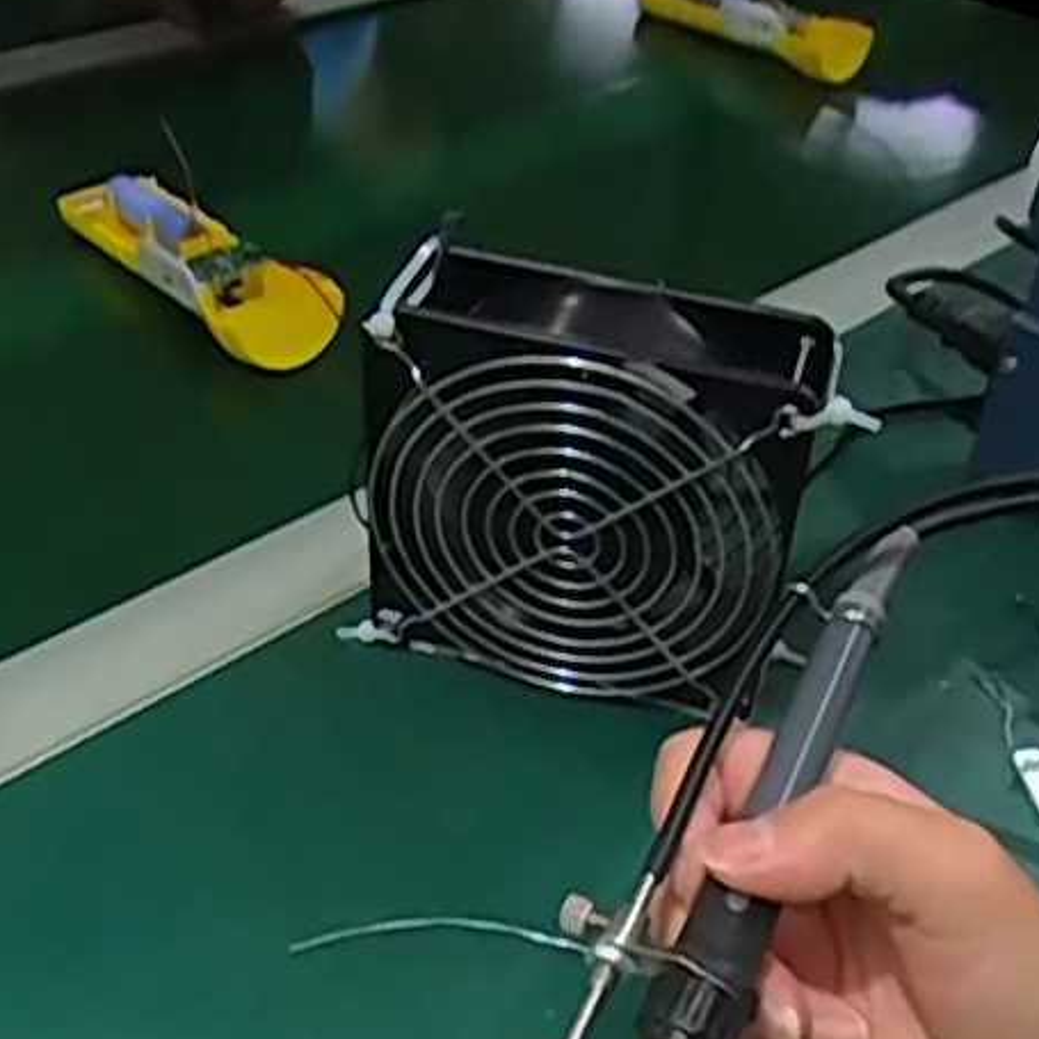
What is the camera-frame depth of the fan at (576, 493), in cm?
39.2
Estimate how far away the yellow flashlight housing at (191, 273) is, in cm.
56.8
